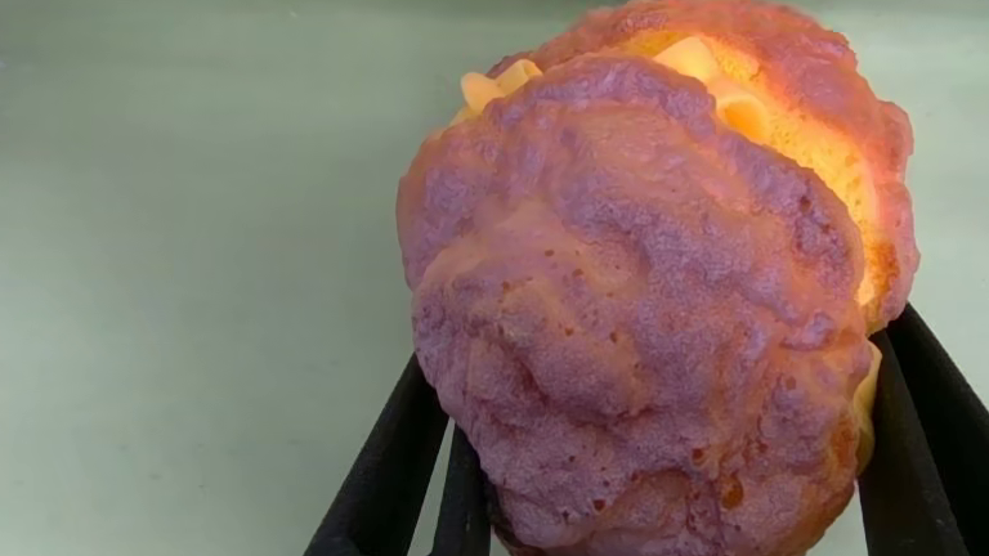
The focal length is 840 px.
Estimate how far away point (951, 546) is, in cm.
8.4
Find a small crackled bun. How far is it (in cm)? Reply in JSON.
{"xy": [652, 305], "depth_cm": 9.5}
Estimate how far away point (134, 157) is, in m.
0.15
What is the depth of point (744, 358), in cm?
9.5
